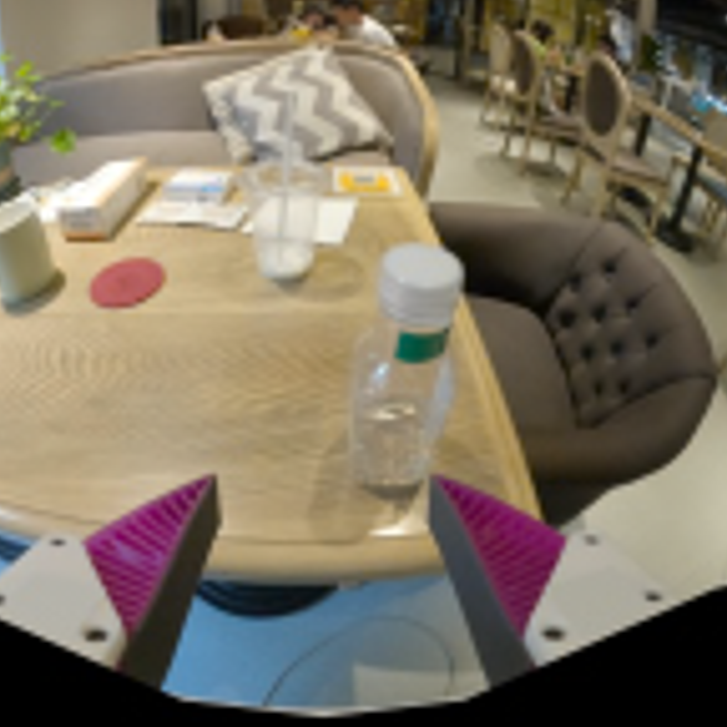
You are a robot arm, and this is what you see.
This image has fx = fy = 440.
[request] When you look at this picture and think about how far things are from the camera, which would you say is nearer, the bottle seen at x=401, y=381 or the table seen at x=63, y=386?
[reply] bottle
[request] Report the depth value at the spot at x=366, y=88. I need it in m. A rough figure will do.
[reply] 1.23
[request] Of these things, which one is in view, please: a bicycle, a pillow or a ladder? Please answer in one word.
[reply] Pillow
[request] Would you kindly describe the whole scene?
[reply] A gripper with purple ridged fingers faces a wooden table in what looks like a café or restaurant. Several items rest on the table, and there is cushioned seating around it. More chairs and tables can be seen in the background.
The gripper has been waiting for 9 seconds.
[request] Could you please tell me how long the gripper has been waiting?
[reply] 9 seconds
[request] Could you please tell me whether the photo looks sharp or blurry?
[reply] The photo looks rather blurry, with fine details softened.
